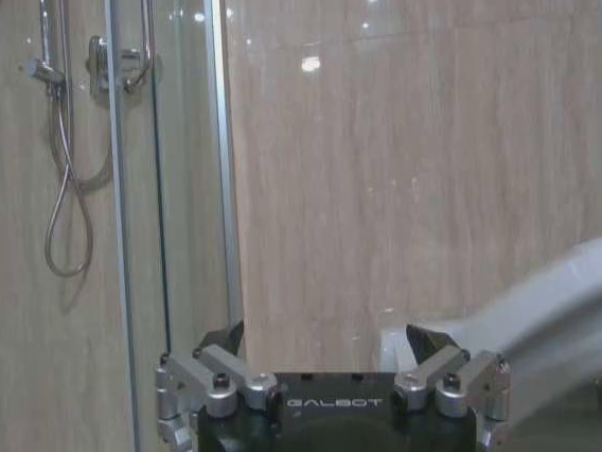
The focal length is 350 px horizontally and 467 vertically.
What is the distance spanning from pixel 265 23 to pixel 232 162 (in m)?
0.311

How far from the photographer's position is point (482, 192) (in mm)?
903

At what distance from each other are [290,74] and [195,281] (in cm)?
50.2

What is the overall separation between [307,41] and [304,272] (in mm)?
479

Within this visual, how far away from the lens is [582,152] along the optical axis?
88.6 centimetres

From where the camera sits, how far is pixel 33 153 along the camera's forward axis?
0.993m

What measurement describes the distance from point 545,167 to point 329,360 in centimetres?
69.5

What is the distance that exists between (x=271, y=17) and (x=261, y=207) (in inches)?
15.95

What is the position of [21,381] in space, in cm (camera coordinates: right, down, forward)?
(-76.1, 31.7, 95.0)

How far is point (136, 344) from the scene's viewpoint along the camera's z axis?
47.6 cm

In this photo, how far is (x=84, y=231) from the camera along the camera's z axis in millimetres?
974

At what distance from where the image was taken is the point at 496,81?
3.005ft

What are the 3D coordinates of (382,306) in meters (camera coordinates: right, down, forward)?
(0.209, 0.157, 0.894)

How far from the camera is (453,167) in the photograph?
2.990 ft

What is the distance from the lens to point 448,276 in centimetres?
89.3

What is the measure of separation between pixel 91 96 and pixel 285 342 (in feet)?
2.487

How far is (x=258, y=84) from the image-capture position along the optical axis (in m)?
0.957

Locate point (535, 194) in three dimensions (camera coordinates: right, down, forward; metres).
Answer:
(0.625, -0.063, 0.892)
